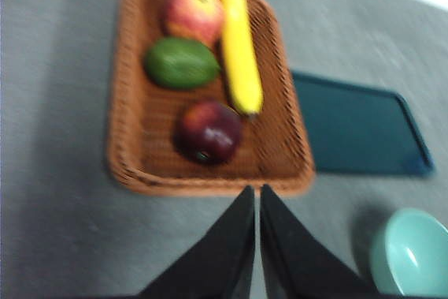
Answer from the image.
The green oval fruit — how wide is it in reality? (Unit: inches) About 2.1 inches.
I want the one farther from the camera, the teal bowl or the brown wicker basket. The teal bowl.
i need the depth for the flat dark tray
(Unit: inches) About 20.7 inches.
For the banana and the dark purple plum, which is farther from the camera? The banana.
